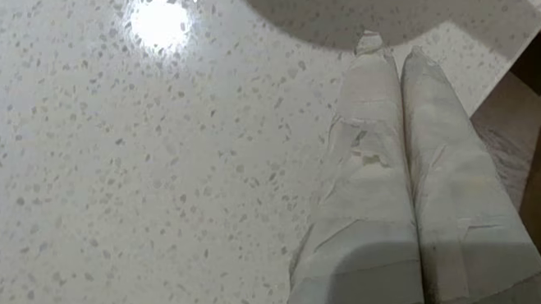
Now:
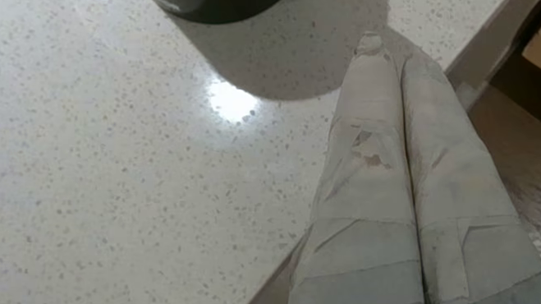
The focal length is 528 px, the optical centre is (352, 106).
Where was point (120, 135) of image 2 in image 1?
[109, 91]
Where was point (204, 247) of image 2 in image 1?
[241, 253]
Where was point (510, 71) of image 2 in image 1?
hidden
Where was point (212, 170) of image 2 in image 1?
[248, 145]
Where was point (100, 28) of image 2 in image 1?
out of view
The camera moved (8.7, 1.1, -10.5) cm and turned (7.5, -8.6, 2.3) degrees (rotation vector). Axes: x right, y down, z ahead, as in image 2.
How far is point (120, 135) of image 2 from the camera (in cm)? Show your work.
Match in image 1: (109, 91)
Lens distortion: small
Corrected for the turn = (109, 91) rotated by (-7.5, 8.6, -2.3) degrees = (199, 167)
Shift in x = 199 − 120 = 79 px
Pixels from centre = 199 − 352 = -153 px
Depth = (focal length × move right − pixels from centre × move ahead) / shift = (528 × 8.7 − (-153) × (-10.5)) / 79 = (4593.6 − 1606.5) / 79 = 2987.1 / 79 = 37.8 cm
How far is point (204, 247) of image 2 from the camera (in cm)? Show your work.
Match in image 1: (241, 253)
Lens distortion: small
Corrected for the turn = (241, 253) rotated by (-7.5, 8.6, -2.3) degrees = (326, 330)
Shift in x = 326 − 204 = 122 px
Pixels from centre = 326 − 352 = -26 px
Depth = (focal length × move right − pixels from centre × move ahead) / shift = (528 × 8.7 − (-26) × (-10.5)) / 122 = (4593.6 − 273) / 122 = 4320.6 / 122 = 35.4 cm
